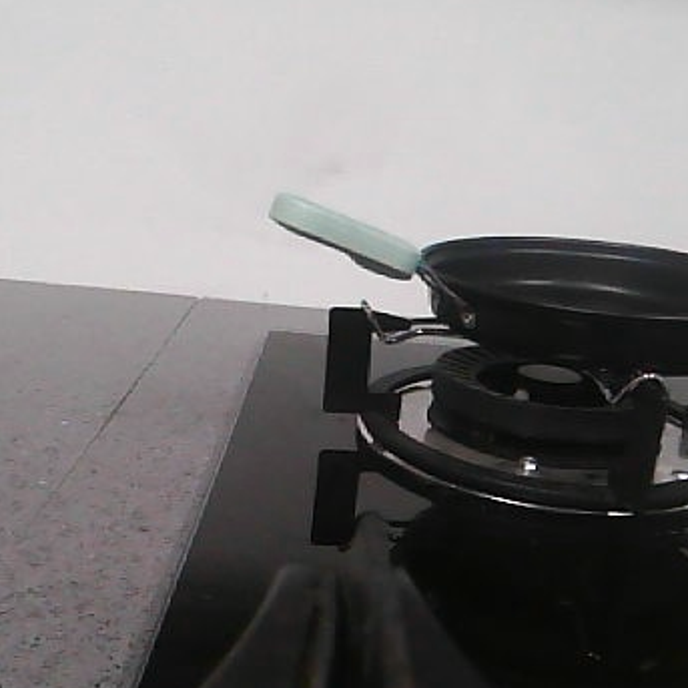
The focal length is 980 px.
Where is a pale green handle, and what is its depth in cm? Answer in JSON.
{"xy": [380, 251], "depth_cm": 37.7}
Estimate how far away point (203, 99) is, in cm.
67.7
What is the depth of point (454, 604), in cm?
32.5
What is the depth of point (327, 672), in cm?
10.2
